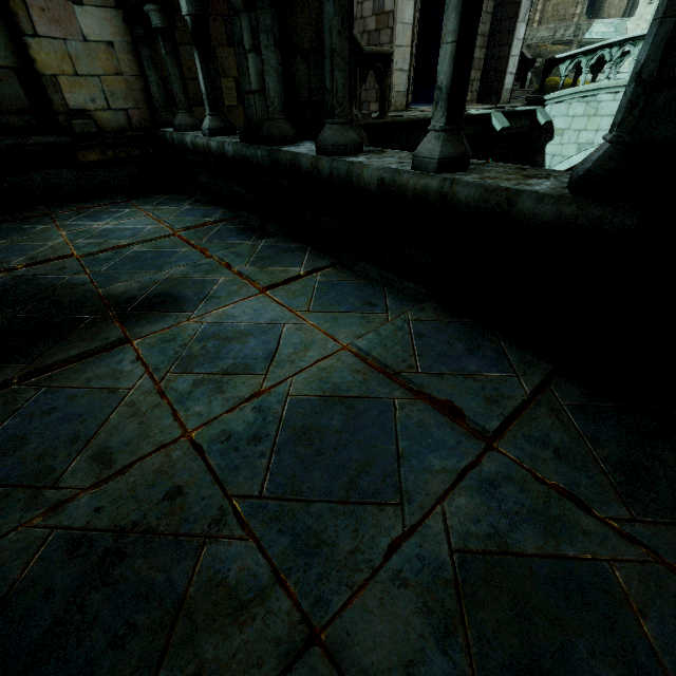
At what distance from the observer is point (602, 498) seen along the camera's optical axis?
4.24 ft

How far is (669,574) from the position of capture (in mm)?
1088

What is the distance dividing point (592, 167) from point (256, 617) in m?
2.14

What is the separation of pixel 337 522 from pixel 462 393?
872 millimetres

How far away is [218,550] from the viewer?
3.83 ft

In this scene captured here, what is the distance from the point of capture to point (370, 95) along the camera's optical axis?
34.7 ft

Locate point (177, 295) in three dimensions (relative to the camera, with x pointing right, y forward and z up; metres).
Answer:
(-1.26, 2.66, 0.34)

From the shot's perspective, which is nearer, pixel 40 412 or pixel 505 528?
pixel 505 528

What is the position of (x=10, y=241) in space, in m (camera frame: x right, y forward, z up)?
(-3.52, 3.63, 1.04)

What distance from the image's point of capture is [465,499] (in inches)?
51.1

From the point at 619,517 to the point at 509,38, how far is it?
17.4 metres

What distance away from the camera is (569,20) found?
3659 cm

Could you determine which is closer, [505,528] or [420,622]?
[420,622]

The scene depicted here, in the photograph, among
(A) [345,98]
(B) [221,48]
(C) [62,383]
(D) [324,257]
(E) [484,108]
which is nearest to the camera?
(C) [62,383]

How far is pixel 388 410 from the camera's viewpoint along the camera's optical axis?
65.6 inches

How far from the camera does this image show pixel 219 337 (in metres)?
2.19

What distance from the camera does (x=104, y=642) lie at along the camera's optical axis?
975 millimetres

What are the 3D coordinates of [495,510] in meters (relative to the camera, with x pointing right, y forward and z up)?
(0.59, 1.26, -0.64)

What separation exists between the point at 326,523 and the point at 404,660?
0.43 metres

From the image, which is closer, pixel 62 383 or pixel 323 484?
pixel 323 484

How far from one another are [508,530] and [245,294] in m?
2.22

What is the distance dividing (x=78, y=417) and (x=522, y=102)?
1946cm

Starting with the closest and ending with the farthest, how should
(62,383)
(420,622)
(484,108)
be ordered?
(420,622) → (62,383) → (484,108)
